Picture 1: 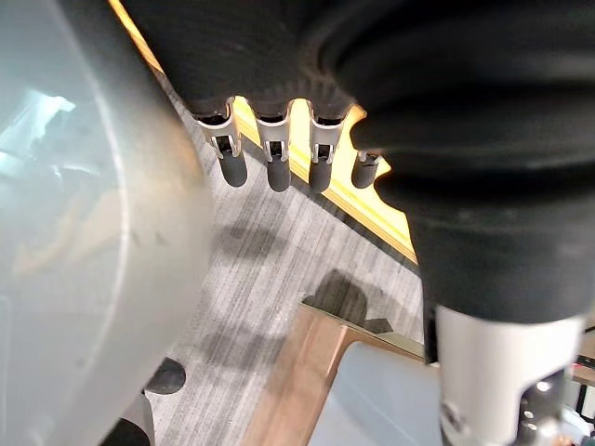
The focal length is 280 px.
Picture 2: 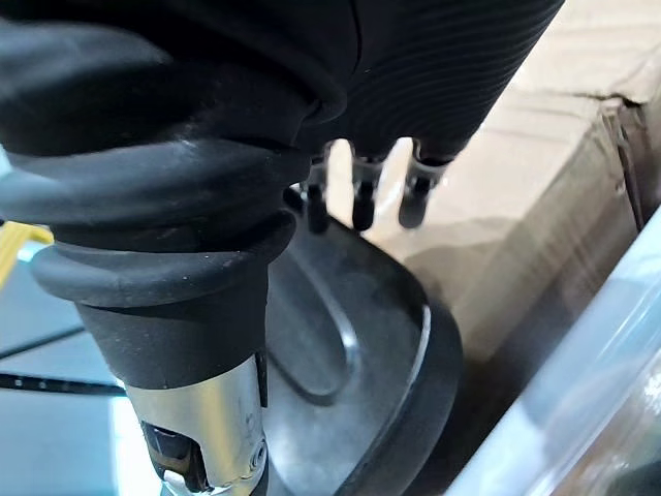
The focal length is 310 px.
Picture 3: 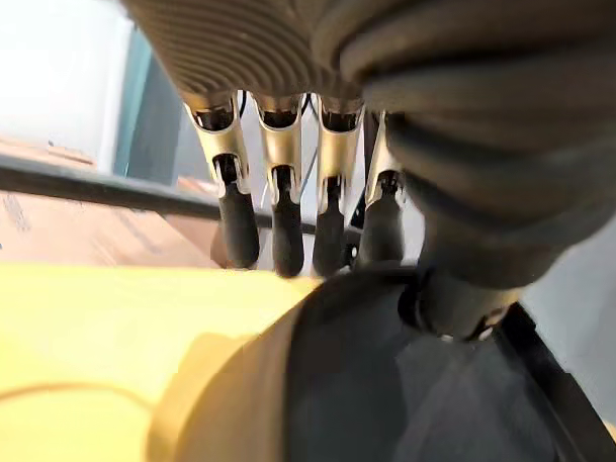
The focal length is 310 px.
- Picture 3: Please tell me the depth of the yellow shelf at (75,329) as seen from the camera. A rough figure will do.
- Roughly 16cm
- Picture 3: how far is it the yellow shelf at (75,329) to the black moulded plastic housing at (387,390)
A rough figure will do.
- Roughly 16cm
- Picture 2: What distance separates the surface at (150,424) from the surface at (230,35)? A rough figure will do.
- Roughly 9cm
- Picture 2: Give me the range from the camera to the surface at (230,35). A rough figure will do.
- Roughly 4cm
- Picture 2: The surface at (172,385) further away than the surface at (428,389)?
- No
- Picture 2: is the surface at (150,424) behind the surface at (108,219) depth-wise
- Yes
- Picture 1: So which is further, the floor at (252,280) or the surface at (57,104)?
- The floor at (252,280)
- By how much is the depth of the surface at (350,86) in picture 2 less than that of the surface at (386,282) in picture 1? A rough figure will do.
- 78cm
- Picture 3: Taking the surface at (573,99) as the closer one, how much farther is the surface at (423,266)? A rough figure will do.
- Roughly 4cm
